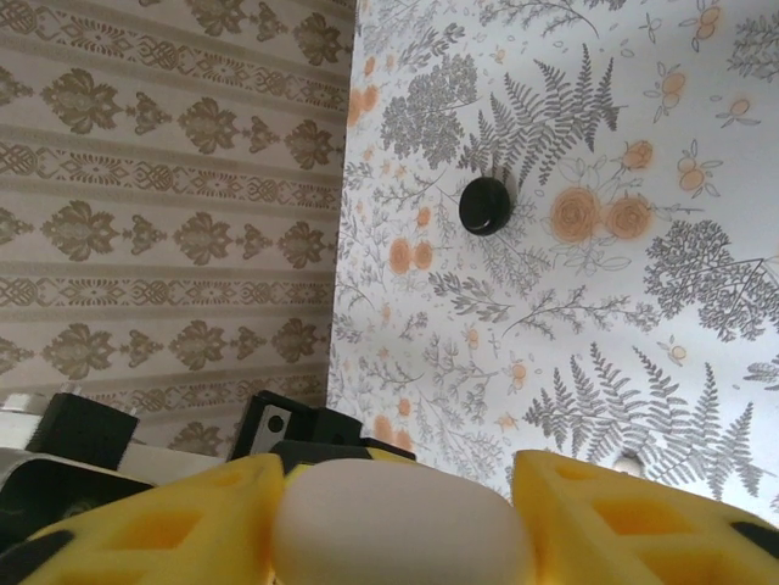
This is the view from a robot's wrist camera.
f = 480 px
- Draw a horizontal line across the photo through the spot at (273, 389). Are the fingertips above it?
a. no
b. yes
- a
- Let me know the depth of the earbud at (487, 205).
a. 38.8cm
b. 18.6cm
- a
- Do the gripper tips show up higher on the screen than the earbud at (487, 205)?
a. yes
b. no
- b
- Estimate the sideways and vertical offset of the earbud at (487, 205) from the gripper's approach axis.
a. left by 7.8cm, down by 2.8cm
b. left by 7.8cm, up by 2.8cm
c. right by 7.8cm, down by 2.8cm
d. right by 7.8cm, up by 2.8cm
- c
